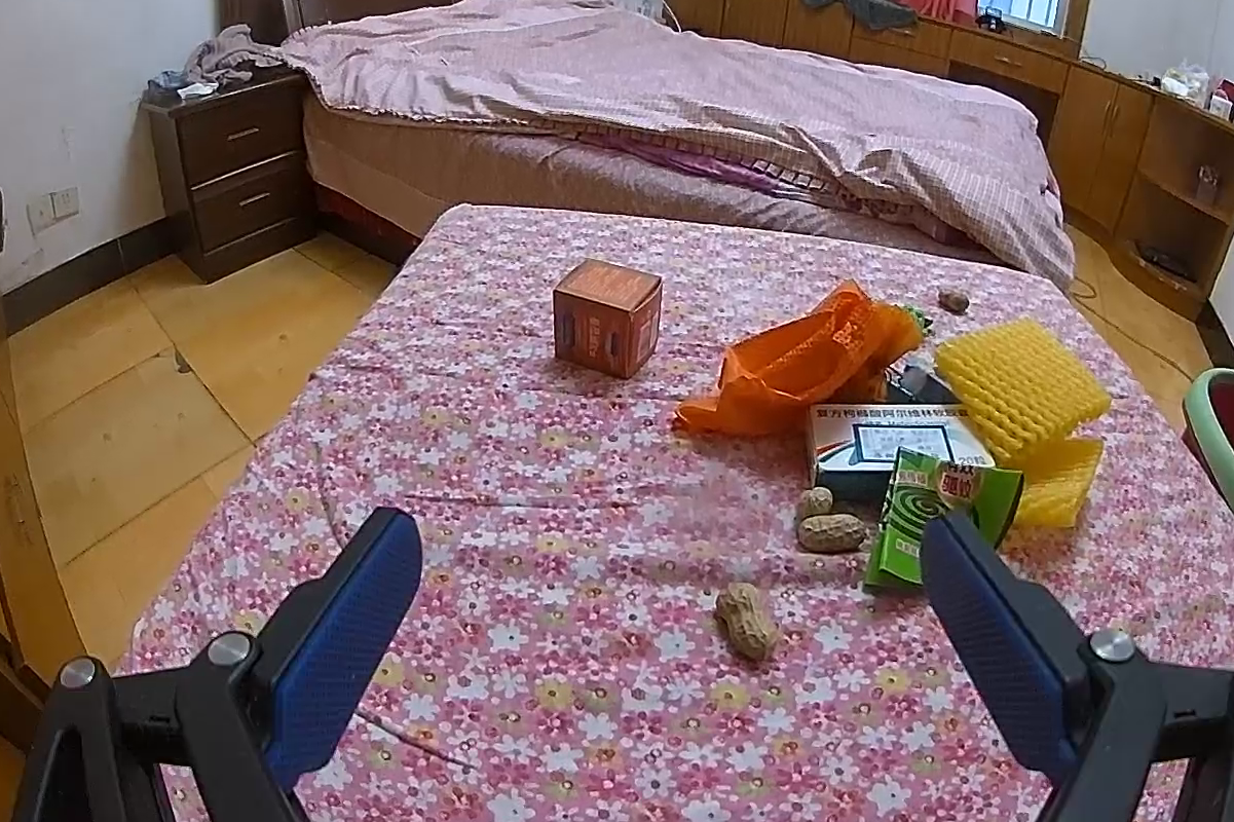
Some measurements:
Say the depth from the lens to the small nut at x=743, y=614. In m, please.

0.211 m

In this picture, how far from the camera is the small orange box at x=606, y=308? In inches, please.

12.9 in

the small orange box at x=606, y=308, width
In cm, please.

5.8 cm

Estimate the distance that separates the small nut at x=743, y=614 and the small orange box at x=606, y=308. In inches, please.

6.8 in

